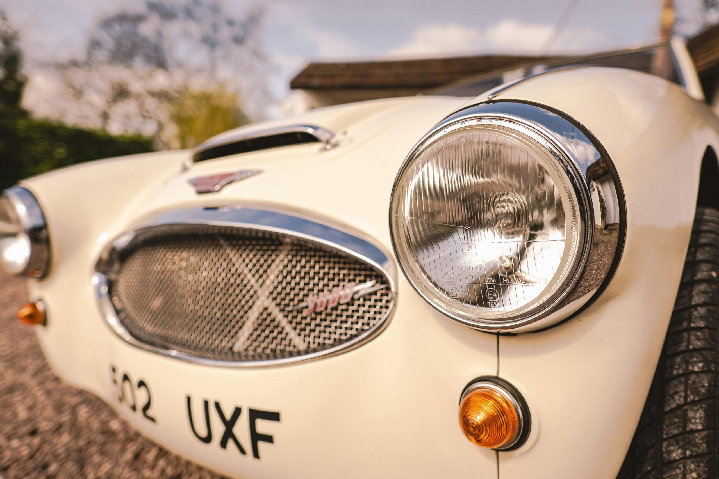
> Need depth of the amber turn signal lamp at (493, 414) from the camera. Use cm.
48.0 centimeters
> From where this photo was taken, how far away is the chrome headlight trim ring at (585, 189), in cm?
43.0 centimeters
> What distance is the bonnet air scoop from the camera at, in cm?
82.6 centimeters
